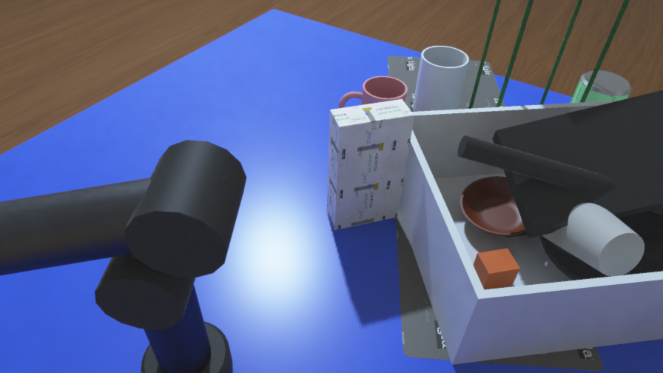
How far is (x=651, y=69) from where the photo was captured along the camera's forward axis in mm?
2300

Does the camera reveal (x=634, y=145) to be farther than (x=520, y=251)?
No

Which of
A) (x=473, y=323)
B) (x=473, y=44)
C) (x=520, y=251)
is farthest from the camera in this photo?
(x=473, y=44)

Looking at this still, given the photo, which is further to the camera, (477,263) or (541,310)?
(477,263)

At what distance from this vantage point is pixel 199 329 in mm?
433

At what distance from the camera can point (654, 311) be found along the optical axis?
1.635ft

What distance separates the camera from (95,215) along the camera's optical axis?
12.15 inches

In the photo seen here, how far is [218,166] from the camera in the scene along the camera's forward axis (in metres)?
0.33

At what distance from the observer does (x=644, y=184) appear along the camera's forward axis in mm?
537

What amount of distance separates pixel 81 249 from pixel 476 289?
1.069 ft

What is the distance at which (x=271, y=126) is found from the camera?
2.712 ft

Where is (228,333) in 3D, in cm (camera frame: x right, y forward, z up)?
(-11.4, 53.4, -16.2)

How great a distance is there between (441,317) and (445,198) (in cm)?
21.2

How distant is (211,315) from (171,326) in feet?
0.60

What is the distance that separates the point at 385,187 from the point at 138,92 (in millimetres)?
535

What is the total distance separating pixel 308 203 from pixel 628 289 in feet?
1.30

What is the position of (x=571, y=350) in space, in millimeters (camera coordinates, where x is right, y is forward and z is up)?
(264, 531, -180)

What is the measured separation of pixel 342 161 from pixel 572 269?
0.31 meters

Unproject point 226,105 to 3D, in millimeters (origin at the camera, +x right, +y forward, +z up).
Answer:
(-190, 870, 146)

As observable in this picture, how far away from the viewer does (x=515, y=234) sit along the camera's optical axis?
0.61 metres

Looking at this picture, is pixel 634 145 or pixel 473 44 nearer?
pixel 634 145

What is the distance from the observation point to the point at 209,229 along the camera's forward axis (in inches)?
11.67

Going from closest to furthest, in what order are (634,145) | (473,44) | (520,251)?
(634,145)
(520,251)
(473,44)
